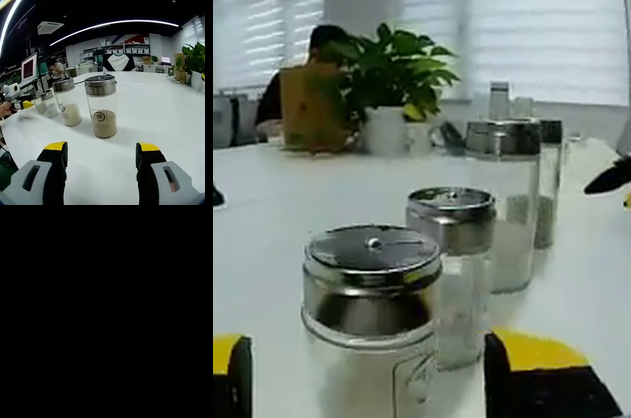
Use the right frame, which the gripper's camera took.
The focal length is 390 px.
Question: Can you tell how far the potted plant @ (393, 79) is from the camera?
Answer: roughly 96.8 cm

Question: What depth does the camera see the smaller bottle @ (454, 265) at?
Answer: roughly 17.3 cm

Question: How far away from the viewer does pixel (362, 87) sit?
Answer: roughly 96.2 cm

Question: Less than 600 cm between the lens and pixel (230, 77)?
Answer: yes

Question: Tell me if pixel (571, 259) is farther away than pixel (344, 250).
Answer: yes

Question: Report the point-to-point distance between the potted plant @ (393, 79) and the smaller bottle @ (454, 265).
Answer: roughly 87.8 cm

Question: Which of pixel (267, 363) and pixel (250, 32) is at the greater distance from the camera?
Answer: pixel (250, 32)

